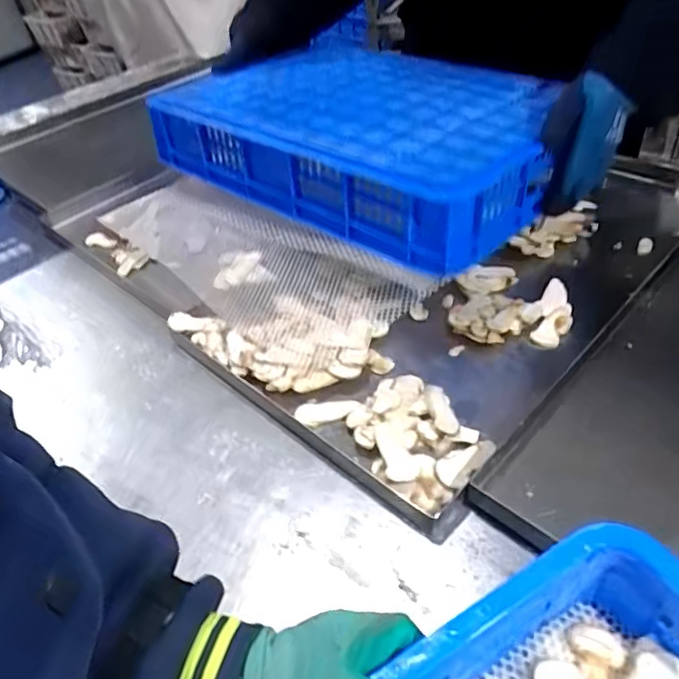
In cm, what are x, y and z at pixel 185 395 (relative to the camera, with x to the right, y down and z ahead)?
(-17.9, 6.5, 67.2)

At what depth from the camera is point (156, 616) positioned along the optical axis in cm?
33.9

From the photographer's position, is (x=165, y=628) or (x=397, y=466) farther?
(x=397, y=466)

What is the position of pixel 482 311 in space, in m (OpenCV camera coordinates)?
(0.170, -0.034, 0.687)

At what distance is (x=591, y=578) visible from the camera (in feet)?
1.34

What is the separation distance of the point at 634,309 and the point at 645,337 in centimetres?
5.9

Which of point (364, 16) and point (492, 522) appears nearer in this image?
point (492, 522)

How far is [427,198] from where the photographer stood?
1.936ft

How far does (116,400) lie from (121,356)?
2.80 inches

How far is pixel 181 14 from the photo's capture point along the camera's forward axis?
7.914 feet

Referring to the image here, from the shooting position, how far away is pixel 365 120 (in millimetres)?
726

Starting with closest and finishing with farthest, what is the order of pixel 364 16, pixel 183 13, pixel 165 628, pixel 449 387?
pixel 165 628, pixel 449 387, pixel 364 16, pixel 183 13

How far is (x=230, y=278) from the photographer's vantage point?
2.430 feet

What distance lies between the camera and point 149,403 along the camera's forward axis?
672mm

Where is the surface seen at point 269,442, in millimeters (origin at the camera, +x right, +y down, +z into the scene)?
(-74, 108, 608)

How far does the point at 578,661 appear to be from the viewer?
0.39m

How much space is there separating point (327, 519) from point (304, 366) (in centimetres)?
17.5

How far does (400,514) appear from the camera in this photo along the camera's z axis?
1.752 feet

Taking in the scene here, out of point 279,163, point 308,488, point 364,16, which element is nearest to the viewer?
point 308,488

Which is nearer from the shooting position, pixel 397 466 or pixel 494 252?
pixel 397 466

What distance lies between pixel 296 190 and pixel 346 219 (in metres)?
0.09

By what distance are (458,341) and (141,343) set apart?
1.300 feet

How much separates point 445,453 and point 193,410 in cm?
28.4
